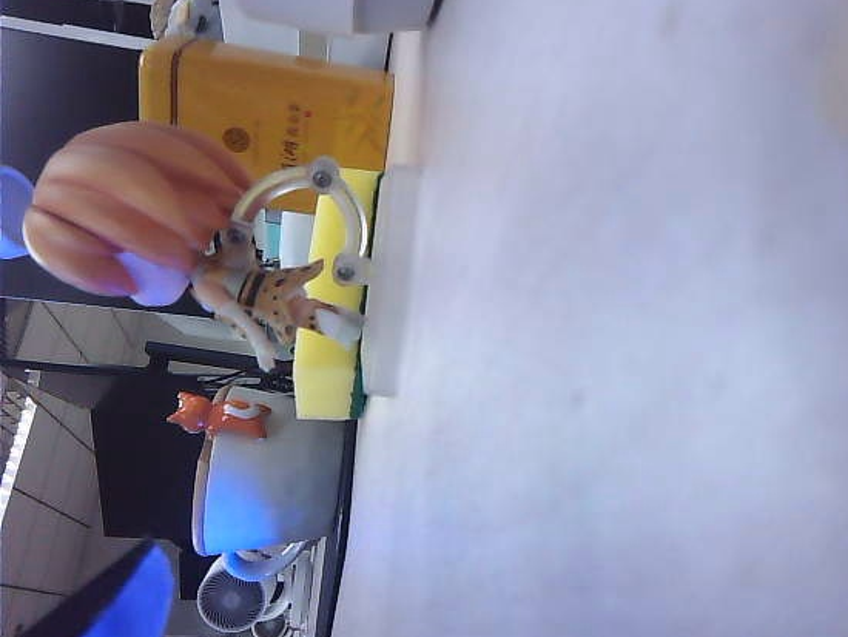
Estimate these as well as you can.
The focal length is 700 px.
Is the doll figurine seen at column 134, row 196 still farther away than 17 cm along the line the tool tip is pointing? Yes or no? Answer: no
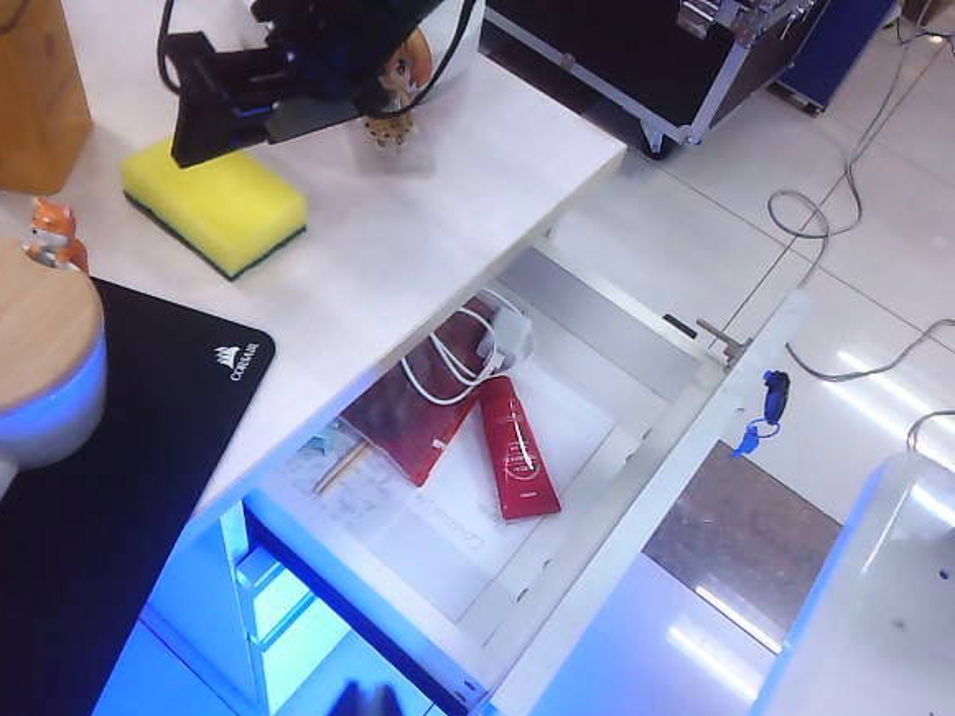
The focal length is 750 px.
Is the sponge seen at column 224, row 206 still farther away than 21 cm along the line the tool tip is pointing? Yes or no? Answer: yes
